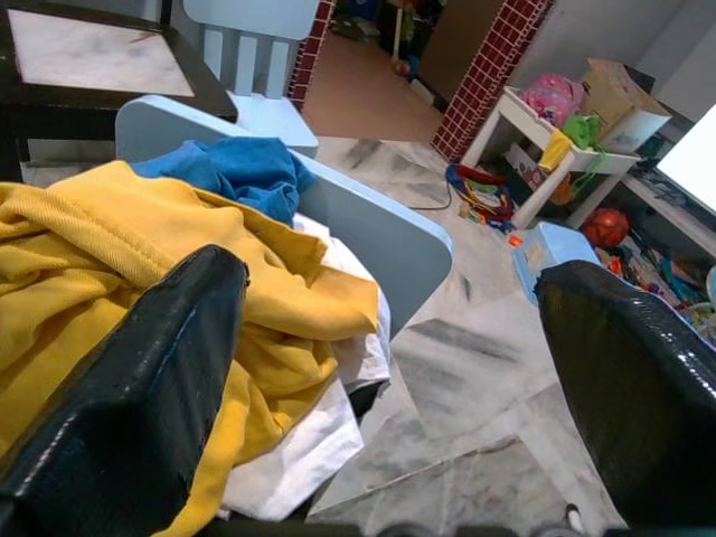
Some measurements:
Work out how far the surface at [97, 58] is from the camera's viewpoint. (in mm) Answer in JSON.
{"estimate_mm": 857}
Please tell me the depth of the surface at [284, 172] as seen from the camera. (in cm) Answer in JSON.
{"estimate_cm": 40}
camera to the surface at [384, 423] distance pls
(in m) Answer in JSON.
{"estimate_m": 1.02}
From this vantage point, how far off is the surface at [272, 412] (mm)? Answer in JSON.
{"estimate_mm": 260}
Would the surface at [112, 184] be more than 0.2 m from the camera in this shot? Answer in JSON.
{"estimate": true}
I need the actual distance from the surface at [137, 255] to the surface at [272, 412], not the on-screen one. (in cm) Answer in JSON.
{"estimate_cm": 12}
